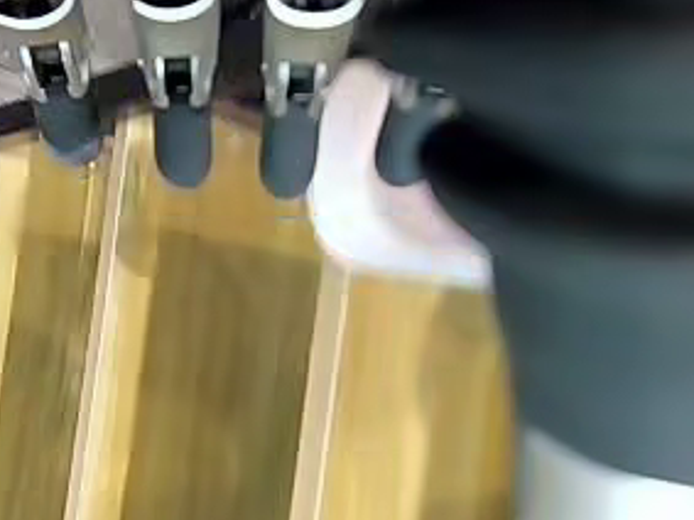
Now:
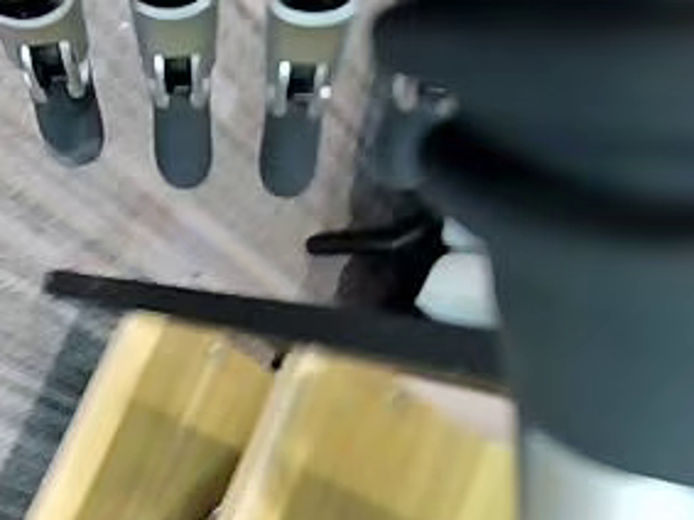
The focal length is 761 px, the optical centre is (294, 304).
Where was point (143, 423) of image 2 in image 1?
[41, 249]
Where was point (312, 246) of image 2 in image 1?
hidden
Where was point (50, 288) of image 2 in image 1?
out of view
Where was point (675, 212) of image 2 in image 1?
on the gripper
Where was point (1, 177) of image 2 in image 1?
out of view
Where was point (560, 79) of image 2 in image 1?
on the gripper
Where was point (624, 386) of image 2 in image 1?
on the gripper
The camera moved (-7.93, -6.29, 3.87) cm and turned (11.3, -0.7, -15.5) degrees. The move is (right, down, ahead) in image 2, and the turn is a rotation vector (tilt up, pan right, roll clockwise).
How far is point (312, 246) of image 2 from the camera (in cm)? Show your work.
Match in image 1: hidden, so can't triangulate
Depth by eye ≈ 81.2 cm
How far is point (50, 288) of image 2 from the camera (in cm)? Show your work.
Match in image 1: out of view, so can't triangulate
Depth by eye ≈ 62.7 cm
